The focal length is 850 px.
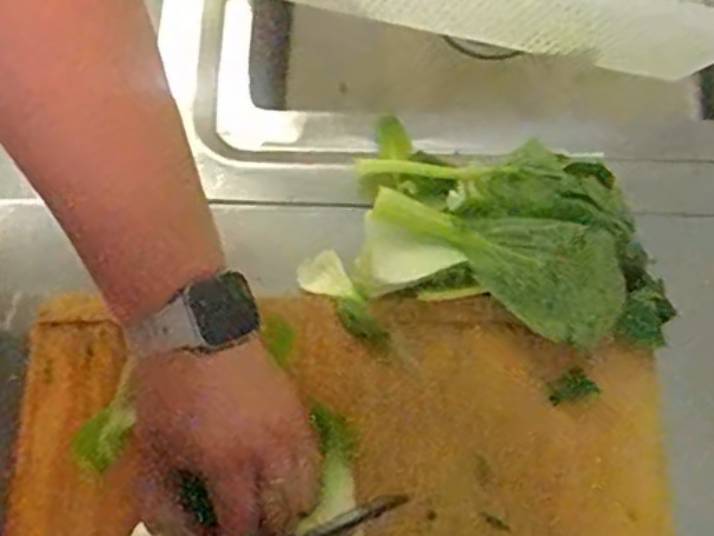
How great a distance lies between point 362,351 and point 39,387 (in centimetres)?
20.1

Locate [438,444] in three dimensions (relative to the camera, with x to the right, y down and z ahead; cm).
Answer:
(5.1, 10.9, 52.8)

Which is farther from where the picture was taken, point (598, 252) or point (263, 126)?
point (263, 126)

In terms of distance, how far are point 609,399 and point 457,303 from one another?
10.9 centimetres

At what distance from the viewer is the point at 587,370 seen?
515 mm

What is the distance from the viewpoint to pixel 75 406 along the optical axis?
1.734ft

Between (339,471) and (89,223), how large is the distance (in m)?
0.196

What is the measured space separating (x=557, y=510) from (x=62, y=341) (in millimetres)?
320

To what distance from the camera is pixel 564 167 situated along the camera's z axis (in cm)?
56.8

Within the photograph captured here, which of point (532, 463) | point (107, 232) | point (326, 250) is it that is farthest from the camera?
point (326, 250)

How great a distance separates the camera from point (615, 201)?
55.6 cm

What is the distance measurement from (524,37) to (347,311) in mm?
264

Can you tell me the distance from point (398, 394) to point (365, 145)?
18.0 centimetres

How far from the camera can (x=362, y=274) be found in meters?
0.546

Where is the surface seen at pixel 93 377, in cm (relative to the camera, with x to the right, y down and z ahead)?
(-16.2, 6.8, 53.0)

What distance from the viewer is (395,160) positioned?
0.587 metres

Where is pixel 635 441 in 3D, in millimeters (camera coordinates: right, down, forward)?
(168, 104, 507)

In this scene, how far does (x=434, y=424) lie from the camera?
53.2cm

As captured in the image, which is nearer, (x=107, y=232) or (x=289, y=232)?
(x=107, y=232)

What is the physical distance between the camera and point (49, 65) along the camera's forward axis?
426 mm

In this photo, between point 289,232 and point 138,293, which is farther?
point 289,232

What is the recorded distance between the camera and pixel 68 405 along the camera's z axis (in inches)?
20.83

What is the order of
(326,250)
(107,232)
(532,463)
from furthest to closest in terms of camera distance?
(326,250) > (532,463) > (107,232)
